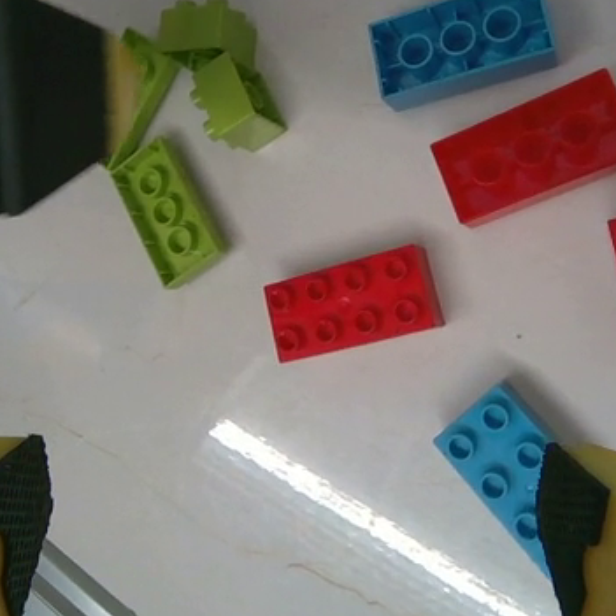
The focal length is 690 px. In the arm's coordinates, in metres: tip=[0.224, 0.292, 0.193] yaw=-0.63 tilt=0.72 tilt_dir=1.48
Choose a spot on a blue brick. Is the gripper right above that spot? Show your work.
Blue brick: at (499, 451)
Spot straight below the gripper: (488, 378)
Offset right in the picture ≈ 0.005 m
Offset up in the picture ≈ -0.024 m
Picture right, in the arm's axes = (cos(yaw), sin(yaw)) = (cos(-0.63), sin(-0.63)) = (0.808, -0.589)
Picture up, in the arm's axes = (-sin(yaw), cos(yaw)) = (0.589, 0.808)
Move = offset right × picture right + offset up × picture up = 0.005 × (0.808, -0.589) + (-0.024) × (0.589, 0.808) = (-0.010, -0.022) m
Target = tip + move = (0.224, 0.292) + (-0.010, -0.022) = (0.214, 0.270) m
Length of the move = √((-0.010)² + (-0.022)²) = 0.024 m
Lined up (within 0.02 m)? 0.024 ≥ 0.02, so no
